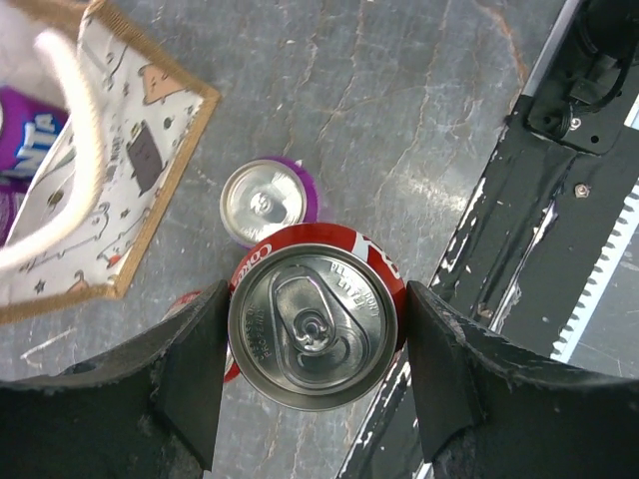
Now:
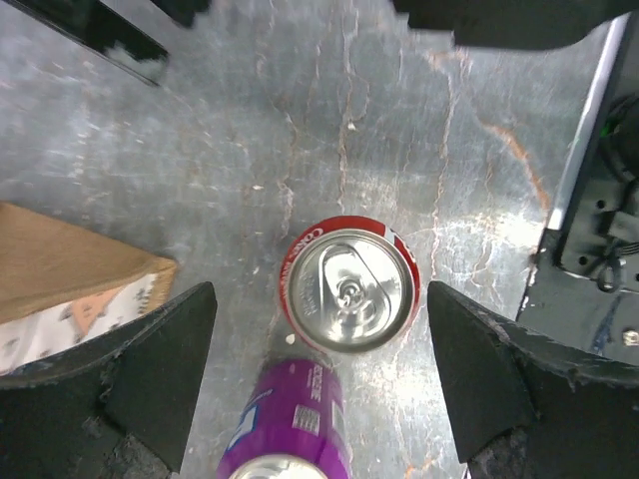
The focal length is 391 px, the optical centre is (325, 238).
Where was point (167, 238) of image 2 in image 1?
[215, 75]
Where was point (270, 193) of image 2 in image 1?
[299, 46]
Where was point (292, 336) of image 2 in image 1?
[299, 161]
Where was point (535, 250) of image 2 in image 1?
[509, 112]
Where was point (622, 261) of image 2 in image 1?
[581, 121]
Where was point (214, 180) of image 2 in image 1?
[258, 33]
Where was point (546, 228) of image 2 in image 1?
[521, 94]
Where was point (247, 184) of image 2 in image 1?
[282, 38]
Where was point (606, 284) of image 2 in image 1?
[563, 138]
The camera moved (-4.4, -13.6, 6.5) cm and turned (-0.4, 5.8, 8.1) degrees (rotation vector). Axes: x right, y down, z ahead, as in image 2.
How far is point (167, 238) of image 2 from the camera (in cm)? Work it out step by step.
In image 1: (215, 75)
Lens distortion: small
Without the rotation = (215, 75) rotated by (0.4, -5.8, -8.1) degrees = (147, 86)
Parallax in y = 86 - 238 = -152 px
Pixels from centre = 86 - 238 = -152 px
Depth = (focal length · move down - pixels from centre · move ahead) / parallax = (391 · (-13.6) - (-152) · 6.5) / (-152) = (-5317.6 - (-988)) / (-152) = -4329.6 / (-152) = 28.5 cm
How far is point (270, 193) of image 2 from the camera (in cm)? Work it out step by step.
In image 1: (299, 46)
Lens distortion: small
Without the rotation = (299, 46) rotated by (0.4, -5.8, -8.1) degrees = (231, 48)
Parallax in y = 48 - 193 = -145 px
Pixels from centre = 48 - 238 = -190 px
Depth = (focal length · move down - pixels from centre · move ahead) / parallax = (391 · (-13.6) - (-190) · 6.5) / (-145) = (-5317.6 - (-1235)) / (-145) = -4082.6 / (-145) = 28.2 cm
